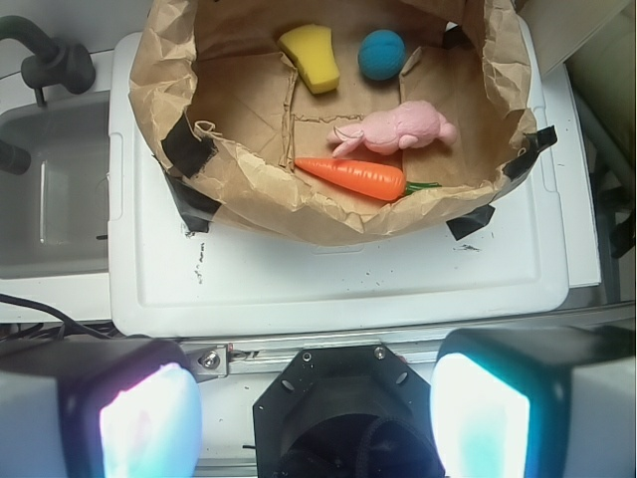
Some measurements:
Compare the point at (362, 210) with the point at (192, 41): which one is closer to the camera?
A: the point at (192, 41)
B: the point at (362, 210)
A: the point at (192, 41)
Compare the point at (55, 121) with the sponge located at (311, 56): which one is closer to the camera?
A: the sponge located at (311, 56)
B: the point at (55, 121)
A: the sponge located at (311, 56)
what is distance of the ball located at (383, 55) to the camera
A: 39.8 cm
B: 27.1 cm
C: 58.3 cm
B: 27.1 cm
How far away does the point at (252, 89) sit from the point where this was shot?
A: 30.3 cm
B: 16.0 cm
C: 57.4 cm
A: 30.3 cm
